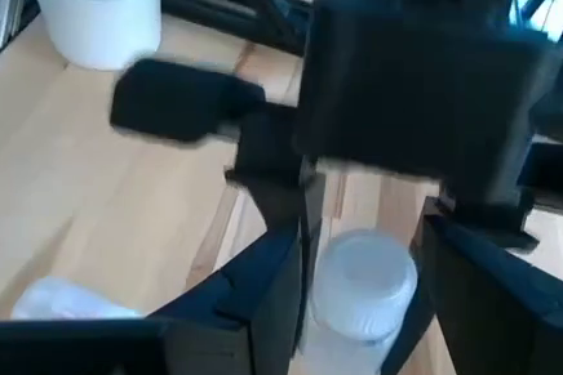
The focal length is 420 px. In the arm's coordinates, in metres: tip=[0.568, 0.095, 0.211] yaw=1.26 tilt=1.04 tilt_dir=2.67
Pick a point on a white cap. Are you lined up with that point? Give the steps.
White cap: pixel (323, 302)
Spot straight below the gripper: (369, 232)
Gap right in the picture ≈ -0.003 m
Gap up in the picture ≈ -0.007 m
Picture right, in the arm's axes = (cos(yaw), sin(yaw)) = (cos(1.26), sin(1.26)) = (0.306, 0.952)
Picture up, in the arm's axes = (-sin(yaw), cos(yaw)) = (-0.952, 0.306)
Move = gap right * picture right + gap up * picture up = -0.003 * (0.306, 0.952) + (-0.007) * (-0.952, 0.306) = (0.006, -0.005) m
Goal = tip + move = (0.568, 0.095) + (0.006, -0.005) = (0.574, 0.090) m
Length of the move = sqrt(0.006^2 + (-0.005)^2) = 0.008 m
Lined up (within 0.02 m)? 0.008 < 0.02, so yes
